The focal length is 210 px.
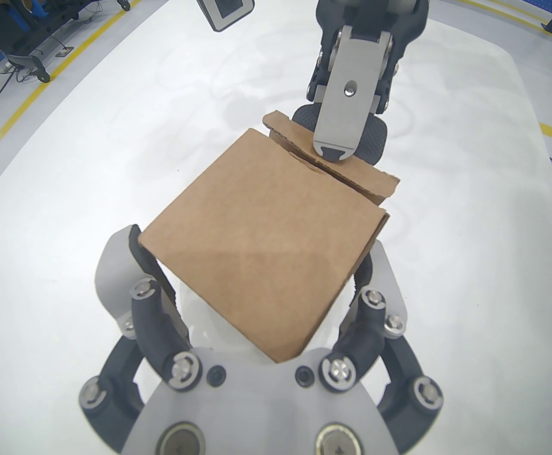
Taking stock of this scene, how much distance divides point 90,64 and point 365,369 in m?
2.03

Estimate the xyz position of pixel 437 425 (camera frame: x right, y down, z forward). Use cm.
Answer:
(12.0, 13.5, 12.6)

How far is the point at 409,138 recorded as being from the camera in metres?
0.21

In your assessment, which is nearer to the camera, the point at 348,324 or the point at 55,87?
the point at 348,324

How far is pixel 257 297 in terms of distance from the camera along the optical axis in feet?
0.28

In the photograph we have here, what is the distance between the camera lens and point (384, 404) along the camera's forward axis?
6.5 cm

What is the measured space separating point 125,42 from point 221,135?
239 millimetres

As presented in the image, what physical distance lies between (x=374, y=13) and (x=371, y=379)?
20.1cm

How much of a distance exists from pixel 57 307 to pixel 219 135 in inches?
8.13

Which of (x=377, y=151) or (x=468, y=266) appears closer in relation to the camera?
(x=377, y=151)

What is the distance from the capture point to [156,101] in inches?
9.06

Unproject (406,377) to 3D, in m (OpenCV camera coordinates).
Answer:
(0.049, 0.050, 0.066)

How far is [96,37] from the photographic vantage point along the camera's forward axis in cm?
138.6

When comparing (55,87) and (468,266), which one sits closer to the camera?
(468,266)

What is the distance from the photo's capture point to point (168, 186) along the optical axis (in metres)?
0.19

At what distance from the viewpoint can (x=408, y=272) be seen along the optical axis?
0.17m

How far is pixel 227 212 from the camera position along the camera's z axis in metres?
0.10

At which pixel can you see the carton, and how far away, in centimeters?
(268, 246), 9.2 centimeters
